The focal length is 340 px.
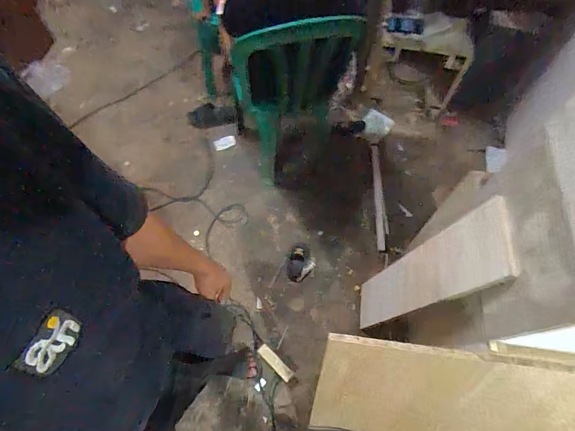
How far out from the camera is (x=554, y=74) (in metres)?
1.438

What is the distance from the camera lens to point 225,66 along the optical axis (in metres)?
1.775

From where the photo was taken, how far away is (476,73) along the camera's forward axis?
5.236ft

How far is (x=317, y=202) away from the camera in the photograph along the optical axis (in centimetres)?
167.1

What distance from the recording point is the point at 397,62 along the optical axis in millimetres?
1736

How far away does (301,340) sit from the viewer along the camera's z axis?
1.337m

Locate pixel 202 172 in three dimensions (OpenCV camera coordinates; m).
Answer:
(-0.445, -0.226, 1.767)

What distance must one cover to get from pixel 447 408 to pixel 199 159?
1497 mm

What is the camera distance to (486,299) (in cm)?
75.6

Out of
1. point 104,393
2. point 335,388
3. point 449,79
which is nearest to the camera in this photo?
point 104,393

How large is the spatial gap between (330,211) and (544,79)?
1087 mm

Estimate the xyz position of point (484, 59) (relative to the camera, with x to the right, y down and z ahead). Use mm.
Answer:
(891, -706, 1534)

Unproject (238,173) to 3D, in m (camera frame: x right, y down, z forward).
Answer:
(-0.248, -0.212, 1.722)

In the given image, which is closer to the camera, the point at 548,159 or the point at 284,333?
the point at 548,159

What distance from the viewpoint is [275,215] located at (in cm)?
158.9

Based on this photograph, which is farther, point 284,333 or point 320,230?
point 320,230

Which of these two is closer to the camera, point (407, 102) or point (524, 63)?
point (524, 63)

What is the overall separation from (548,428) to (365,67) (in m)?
1.719

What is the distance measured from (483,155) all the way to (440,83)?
0.439 metres

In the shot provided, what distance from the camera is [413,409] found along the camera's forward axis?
975 millimetres

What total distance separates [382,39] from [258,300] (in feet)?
4.514

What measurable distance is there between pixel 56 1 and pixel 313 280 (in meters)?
2.225

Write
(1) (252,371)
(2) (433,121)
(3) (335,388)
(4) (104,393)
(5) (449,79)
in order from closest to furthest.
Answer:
1. (4) (104,393)
2. (3) (335,388)
3. (1) (252,371)
4. (5) (449,79)
5. (2) (433,121)
